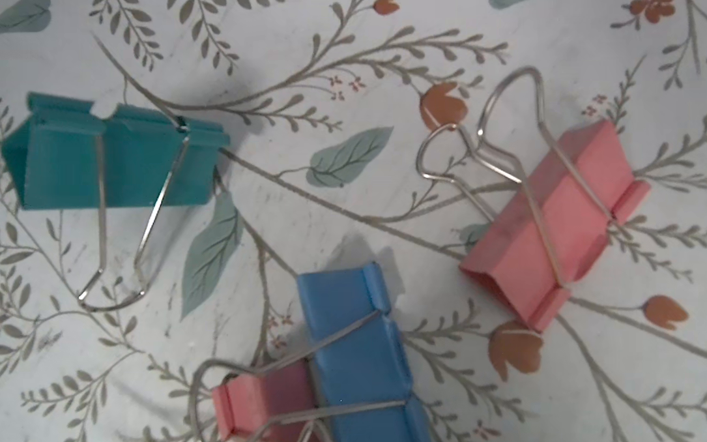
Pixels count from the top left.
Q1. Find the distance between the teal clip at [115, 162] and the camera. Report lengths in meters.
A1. Roughly 0.121 meters from the viewpoint.

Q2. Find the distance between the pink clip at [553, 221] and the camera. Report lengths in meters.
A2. Roughly 0.116 meters from the viewpoint.

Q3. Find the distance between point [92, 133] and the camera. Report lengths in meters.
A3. Roughly 0.114 meters from the viewpoint.

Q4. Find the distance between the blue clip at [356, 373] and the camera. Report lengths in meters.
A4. Roughly 0.112 meters from the viewpoint.

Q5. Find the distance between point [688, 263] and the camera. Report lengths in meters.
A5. Roughly 0.119 meters from the viewpoint.

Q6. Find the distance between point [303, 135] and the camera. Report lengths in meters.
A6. Roughly 0.150 meters from the viewpoint.

